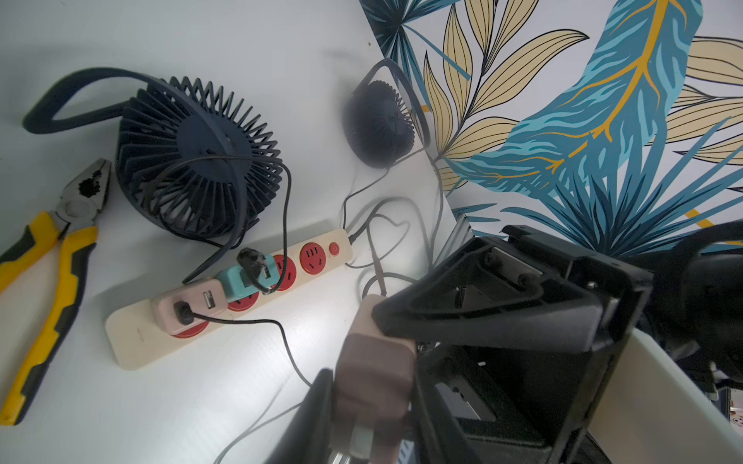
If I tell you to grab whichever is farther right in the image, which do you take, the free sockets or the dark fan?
the free sockets
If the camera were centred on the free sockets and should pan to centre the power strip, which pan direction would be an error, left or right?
right
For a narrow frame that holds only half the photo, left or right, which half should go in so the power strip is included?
left
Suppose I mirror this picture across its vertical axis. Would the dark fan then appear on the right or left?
right
